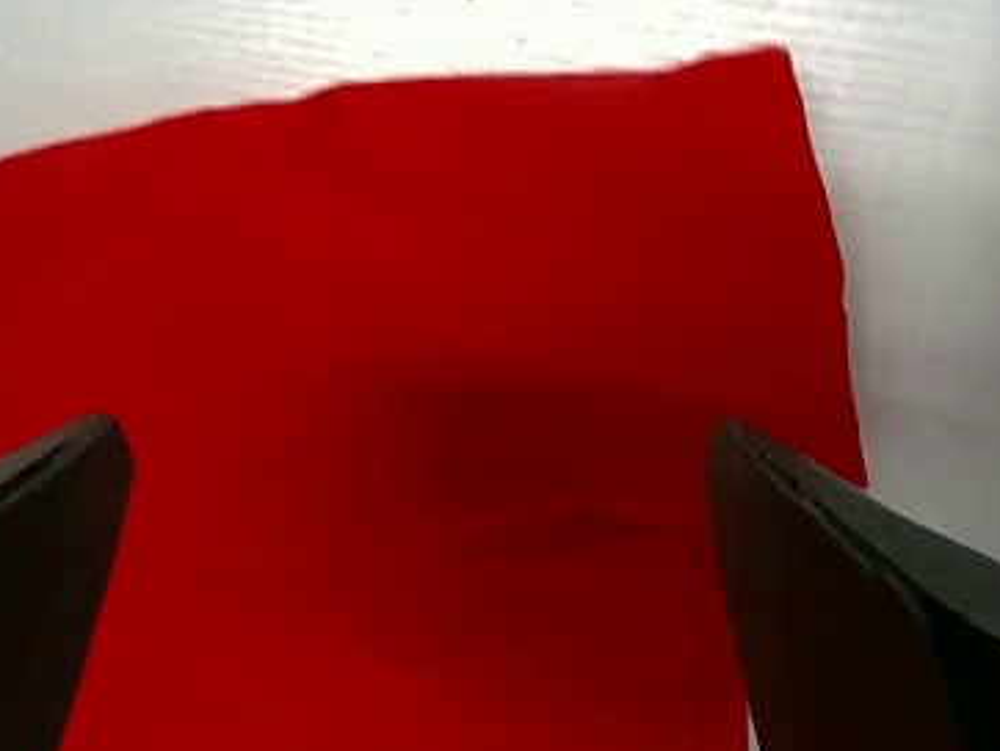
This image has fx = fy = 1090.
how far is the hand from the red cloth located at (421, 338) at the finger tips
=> 9.5cm
